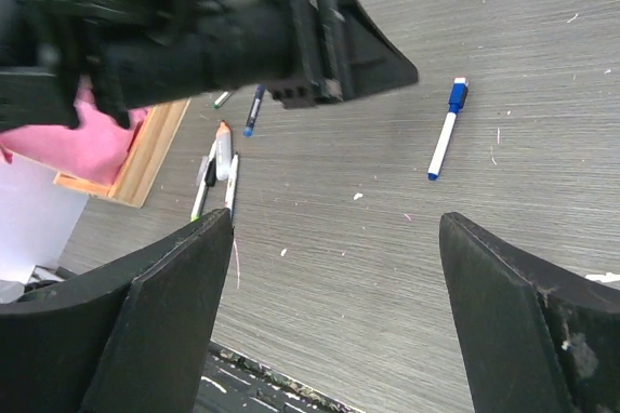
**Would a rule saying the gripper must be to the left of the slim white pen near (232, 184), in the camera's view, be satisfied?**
no

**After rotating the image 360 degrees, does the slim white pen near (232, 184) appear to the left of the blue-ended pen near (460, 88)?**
yes

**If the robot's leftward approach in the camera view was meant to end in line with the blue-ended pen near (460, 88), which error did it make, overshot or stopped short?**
overshot

